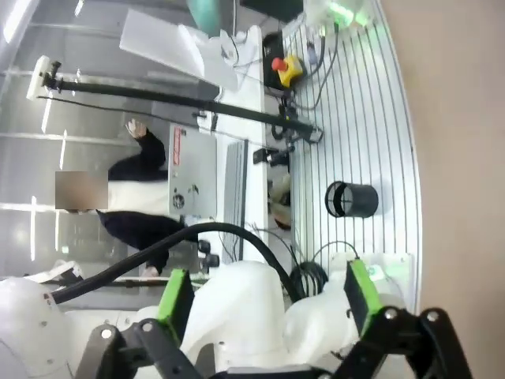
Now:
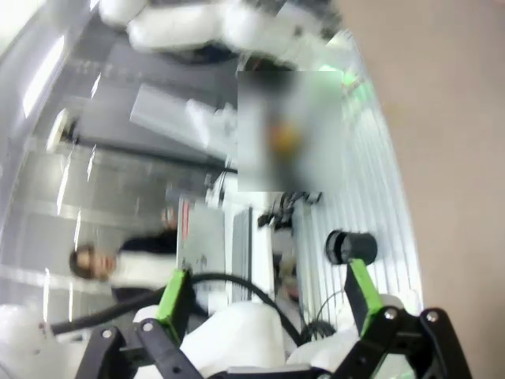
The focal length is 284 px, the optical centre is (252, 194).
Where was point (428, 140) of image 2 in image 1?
[454, 117]
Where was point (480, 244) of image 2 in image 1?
[488, 239]
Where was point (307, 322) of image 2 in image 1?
[298, 262]
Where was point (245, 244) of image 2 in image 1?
[239, 177]
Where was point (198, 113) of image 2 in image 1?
[191, 39]
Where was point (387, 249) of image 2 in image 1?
[388, 203]
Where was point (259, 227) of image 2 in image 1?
[256, 162]
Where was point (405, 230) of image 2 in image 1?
[408, 191]
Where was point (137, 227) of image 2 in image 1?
[124, 147]
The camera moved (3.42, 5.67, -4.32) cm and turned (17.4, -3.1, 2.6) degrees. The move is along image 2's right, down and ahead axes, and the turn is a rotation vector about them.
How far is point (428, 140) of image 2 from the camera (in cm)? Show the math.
Same point in image 1: (454, 117)
Lens distortion: too large to triangulate
Depth by eye ≈ 36.9 cm
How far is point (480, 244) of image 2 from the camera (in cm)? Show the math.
Same point in image 1: (488, 239)
Lens distortion: too large to triangulate
Depth by eye ≈ 26.7 cm
